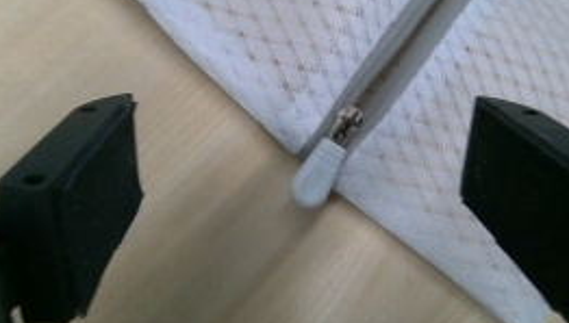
From where the picture was taken, the point at (11, 161) is about 13 cm away.
Measured from the camera, the point at (140, 126) is 14 cm away.
Relative to the camera, the point at (181, 226) sits at a depth of 14 cm.
From where the picture was taken, the point at (307, 287) is about 14 cm away.
From where the picture was taken, the point at (292, 146) is about 15 cm away.
The point at (292, 146) and the point at (509, 68) sit about 8 cm from each other.
The point at (509, 68) has a depth from the camera of 17 cm.
The point at (140, 126) lies at a distance from the point at (359, 269) of about 8 cm.
